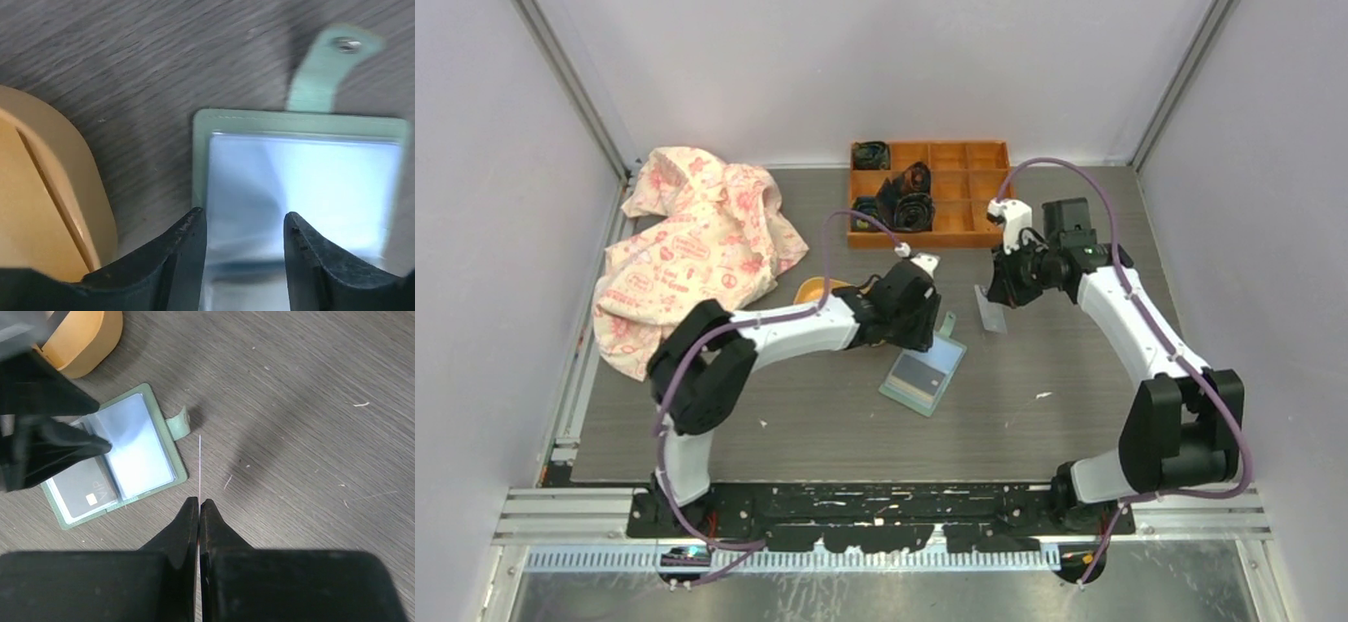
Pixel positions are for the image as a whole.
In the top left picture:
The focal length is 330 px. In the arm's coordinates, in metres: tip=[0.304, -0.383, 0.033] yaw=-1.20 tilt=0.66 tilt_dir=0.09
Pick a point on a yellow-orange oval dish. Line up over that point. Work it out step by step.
Yellow-orange oval dish: at (9, 190)
Spot straight below the gripper: (241, 213)
Offset right in the image: about -0.095 m
Offset up in the image: about 0.015 m
Image right, in the arm's axes = (cos(yaw), sin(yaw)) = (cos(-1.20), sin(-1.20)) = (0.362, -0.932)
Image up, in the arm's axes = (-sin(yaw), cos(yaw)) = (0.932, 0.362)
Move = offset right * image right + offset up * image up = -0.095 * (0.362, -0.932) + 0.015 * (0.932, 0.362) = (-0.020, 0.094) m
Goal = tip + move = (0.304, -0.383) + (-0.020, 0.094) = (0.284, -0.289) m
Distance to move = sqrt((-0.020)^2 + 0.094^2) = 0.096 m
Lined up before moving (within 0.02 m)? 0.096 >= 0.02, so no
